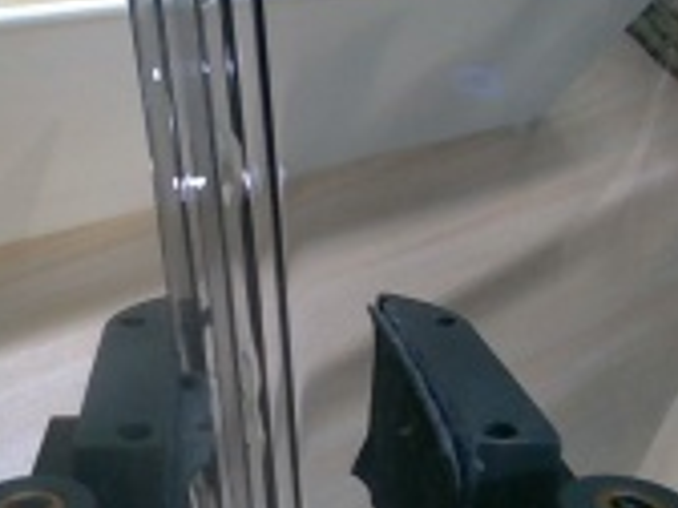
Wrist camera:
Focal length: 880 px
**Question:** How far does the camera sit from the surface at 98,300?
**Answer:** About 8.0 inches

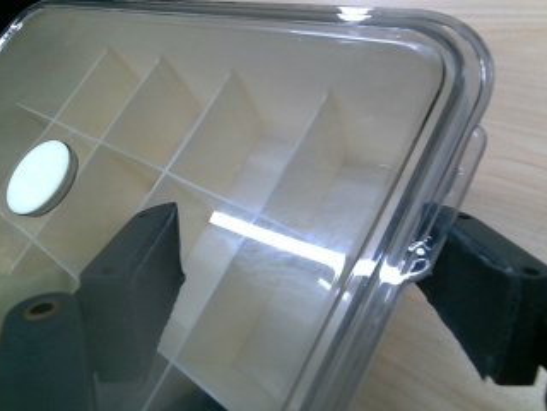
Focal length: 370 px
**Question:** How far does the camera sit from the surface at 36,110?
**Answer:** About 10.5 inches

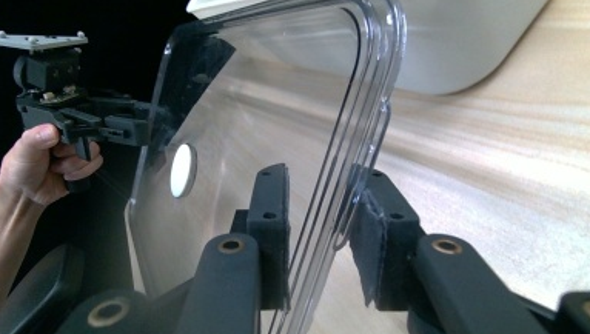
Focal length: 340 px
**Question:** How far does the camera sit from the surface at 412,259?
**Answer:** About 2.9 inches

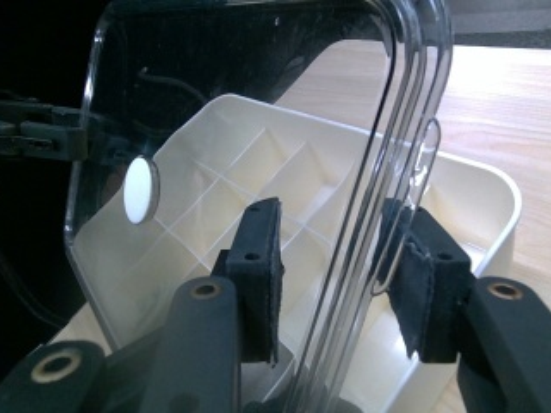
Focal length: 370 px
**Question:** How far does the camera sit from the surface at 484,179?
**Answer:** About 7.1 inches

